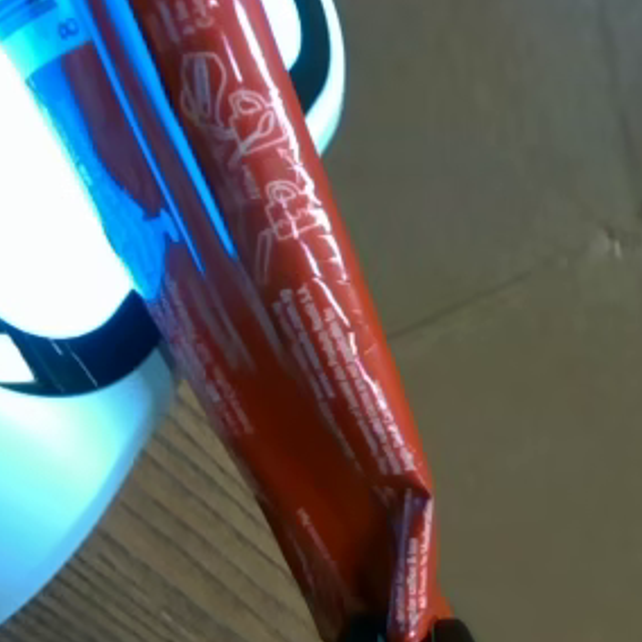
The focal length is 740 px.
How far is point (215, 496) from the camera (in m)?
0.191
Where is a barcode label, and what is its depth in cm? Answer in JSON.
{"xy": [19, 28], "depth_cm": 6.9}
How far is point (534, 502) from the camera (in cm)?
28.3
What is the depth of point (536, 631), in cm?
33.0
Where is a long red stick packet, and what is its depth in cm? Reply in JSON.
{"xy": [148, 59], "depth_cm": 6.9}
